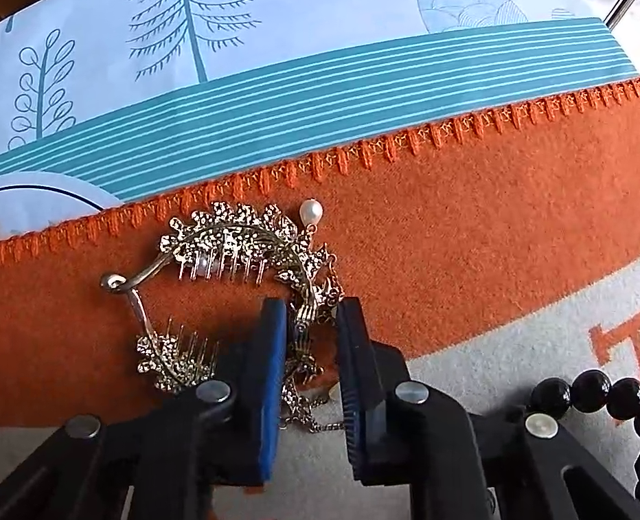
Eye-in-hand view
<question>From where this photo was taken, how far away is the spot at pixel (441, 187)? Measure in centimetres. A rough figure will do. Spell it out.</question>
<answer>fifteen centimetres</answer>
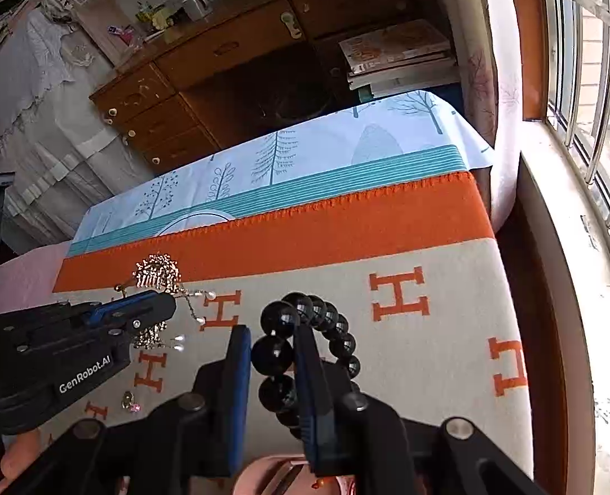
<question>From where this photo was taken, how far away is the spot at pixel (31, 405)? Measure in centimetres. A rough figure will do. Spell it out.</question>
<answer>nine centimetres</answer>
